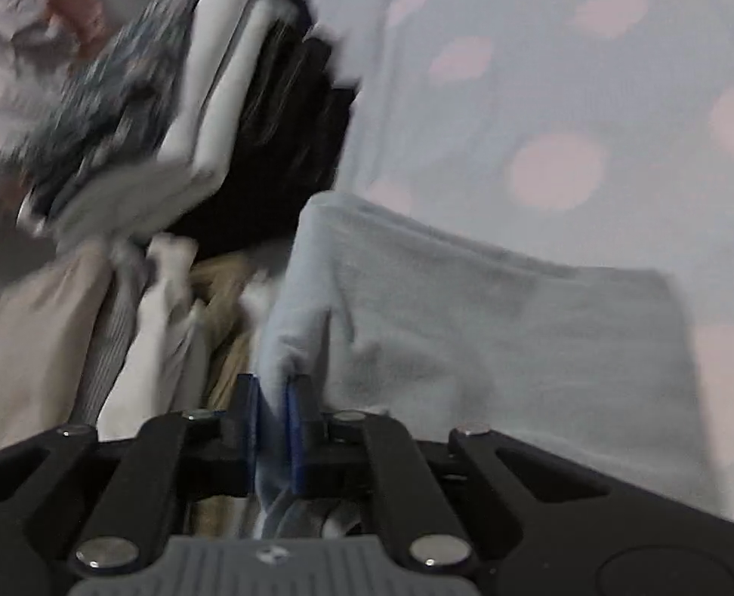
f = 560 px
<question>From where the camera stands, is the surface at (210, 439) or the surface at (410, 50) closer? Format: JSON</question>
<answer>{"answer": "surface at (210, 439)"}</answer>
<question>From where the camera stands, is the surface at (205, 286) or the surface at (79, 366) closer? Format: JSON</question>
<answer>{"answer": "surface at (79, 366)"}</answer>
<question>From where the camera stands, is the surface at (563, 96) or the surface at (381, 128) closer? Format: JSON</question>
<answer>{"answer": "surface at (563, 96)"}</answer>
